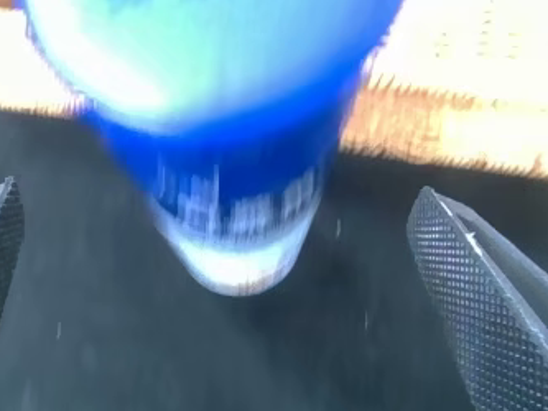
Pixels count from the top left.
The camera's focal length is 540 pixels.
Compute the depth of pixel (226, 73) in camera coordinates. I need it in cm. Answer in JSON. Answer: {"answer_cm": 6.7}
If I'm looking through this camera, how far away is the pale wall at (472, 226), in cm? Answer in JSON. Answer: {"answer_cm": null}
